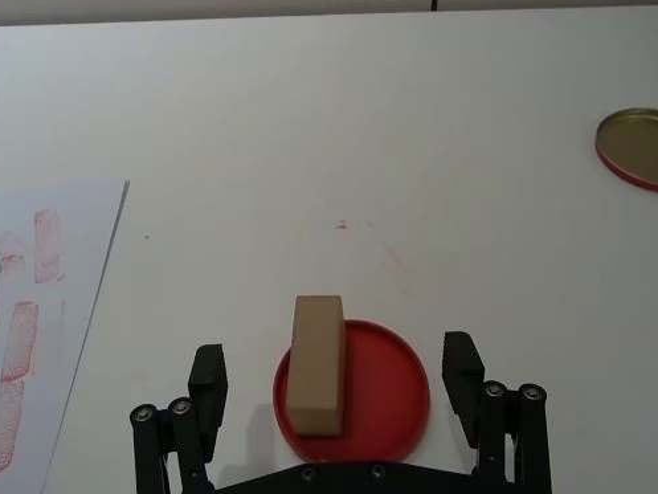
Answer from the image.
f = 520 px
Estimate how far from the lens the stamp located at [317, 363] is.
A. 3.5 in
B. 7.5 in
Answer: B
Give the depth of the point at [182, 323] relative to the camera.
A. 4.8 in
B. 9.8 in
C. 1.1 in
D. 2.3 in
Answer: B
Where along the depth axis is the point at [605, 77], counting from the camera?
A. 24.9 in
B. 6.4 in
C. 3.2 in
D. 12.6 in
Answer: D
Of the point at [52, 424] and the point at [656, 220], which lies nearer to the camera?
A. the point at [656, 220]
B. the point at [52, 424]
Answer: B
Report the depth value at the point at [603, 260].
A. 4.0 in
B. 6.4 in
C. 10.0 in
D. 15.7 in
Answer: C
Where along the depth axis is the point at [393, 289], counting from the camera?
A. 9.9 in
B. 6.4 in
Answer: A
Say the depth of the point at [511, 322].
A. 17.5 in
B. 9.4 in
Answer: B
